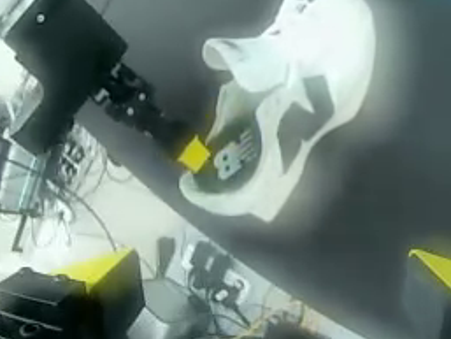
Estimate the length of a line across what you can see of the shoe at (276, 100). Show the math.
Actual size ≈ 15.2 cm
Edges: (219, 90), (356, 115)
Size in pixels = √((356 − 219)² + (115 − 90)²) = 139 px
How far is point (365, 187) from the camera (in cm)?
39.2
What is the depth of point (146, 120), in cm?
27.4
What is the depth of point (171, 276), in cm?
124.2
